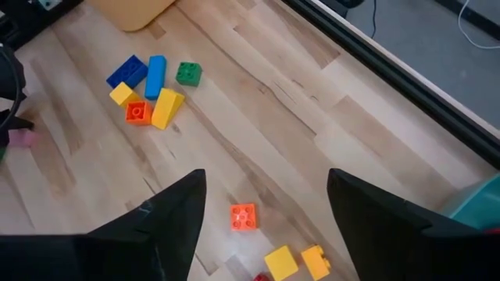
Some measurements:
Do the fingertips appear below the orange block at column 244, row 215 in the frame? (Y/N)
N.

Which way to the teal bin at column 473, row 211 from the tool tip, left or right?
Going by the photo, right.

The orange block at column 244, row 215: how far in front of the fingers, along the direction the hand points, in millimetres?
Estimated 173 millimetres.

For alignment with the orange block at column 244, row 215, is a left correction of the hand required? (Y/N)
Y

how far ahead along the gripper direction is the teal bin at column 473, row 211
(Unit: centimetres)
15.2 centimetres along the approach axis.

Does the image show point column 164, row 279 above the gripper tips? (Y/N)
N.

